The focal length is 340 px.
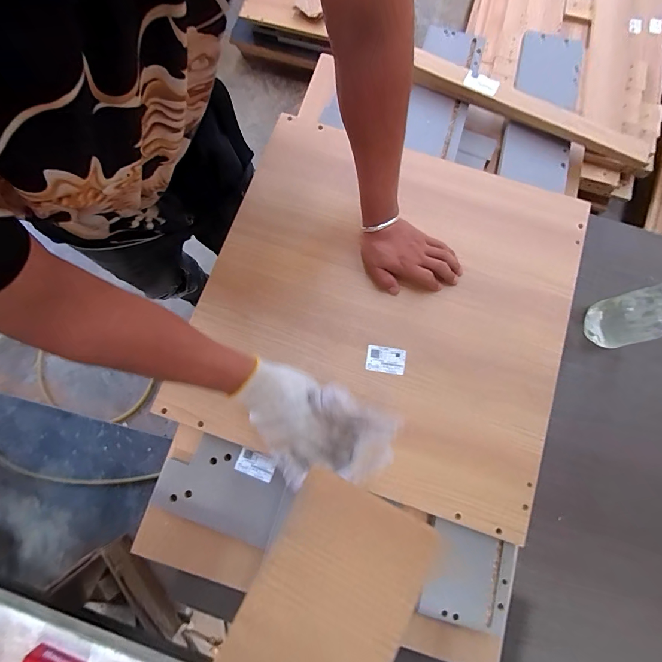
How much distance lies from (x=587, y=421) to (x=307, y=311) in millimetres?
513

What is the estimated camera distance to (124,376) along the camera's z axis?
4.062 ft

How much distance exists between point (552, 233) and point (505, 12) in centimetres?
109.9

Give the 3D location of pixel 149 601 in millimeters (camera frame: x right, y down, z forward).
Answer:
(-491, 732, 911)

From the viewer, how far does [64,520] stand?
3.503 feet

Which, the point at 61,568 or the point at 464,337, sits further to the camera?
the point at 61,568

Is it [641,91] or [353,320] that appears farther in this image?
[641,91]

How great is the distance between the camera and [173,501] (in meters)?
0.514

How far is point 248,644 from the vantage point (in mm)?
212

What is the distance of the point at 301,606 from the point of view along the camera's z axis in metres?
0.218

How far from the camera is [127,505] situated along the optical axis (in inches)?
42.74

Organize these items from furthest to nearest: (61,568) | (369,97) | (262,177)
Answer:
1. (61,568)
2. (262,177)
3. (369,97)

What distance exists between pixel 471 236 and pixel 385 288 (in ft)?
0.616

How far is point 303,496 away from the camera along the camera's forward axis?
0.234 meters

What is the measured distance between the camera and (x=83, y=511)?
3.555 ft

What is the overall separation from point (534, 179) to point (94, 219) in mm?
741

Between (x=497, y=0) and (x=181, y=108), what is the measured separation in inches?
57.57

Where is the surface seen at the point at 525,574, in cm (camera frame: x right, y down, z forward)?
(30.9, 38.7, 53.5)

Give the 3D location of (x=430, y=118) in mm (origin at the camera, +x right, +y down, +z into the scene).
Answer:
(187, -400, 635)

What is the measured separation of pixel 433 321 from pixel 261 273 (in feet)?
0.964

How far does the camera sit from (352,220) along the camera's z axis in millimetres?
572

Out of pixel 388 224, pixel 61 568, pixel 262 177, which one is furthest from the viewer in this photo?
pixel 61 568

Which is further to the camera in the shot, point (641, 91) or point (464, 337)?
point (641, 91)
